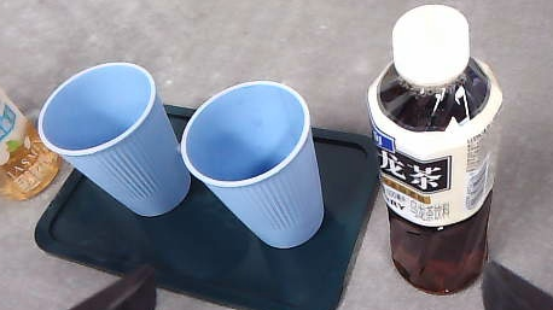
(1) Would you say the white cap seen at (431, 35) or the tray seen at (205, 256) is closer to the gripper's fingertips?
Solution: the white cap
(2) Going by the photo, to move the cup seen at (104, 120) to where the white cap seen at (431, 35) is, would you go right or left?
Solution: right
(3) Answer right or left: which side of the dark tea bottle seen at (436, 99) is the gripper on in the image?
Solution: left
